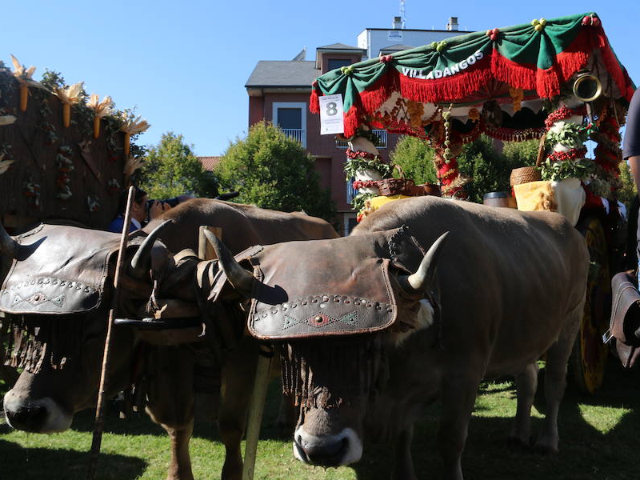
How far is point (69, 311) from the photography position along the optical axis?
2.57 m

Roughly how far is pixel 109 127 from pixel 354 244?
380cm

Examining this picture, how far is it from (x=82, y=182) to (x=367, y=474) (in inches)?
145

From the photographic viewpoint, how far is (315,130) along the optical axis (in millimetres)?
27439

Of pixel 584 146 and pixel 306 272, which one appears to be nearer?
pixel 306 272

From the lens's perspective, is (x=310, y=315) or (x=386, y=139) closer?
(x=310, y=315)

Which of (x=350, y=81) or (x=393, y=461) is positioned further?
(x=350, y=81)

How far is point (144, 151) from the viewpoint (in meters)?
6.06

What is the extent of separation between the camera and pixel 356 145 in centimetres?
758

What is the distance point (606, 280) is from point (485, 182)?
44.1 feet

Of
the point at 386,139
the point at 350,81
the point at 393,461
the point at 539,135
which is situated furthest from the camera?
the point at 386,139

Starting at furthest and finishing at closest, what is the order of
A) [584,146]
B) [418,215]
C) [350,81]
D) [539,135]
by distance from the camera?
1. [539,135]
2. [350,81]
3. [584,146]
4. [418,215]

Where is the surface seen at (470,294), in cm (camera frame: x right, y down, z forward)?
(88, 32, 331)

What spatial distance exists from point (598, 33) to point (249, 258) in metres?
4.54

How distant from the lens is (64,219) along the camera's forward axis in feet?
16.9

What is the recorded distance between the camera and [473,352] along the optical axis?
3.24 meters

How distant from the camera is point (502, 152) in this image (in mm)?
22069

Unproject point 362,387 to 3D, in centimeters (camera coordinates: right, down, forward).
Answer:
(18, 63, 242)

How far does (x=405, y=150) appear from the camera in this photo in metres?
21.0

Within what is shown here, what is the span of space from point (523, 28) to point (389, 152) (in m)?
20.4

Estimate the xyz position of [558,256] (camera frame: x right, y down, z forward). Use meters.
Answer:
(2.01, 0.14, 4.77)

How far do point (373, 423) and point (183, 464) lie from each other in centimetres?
159

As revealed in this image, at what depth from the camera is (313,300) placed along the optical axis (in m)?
2.40
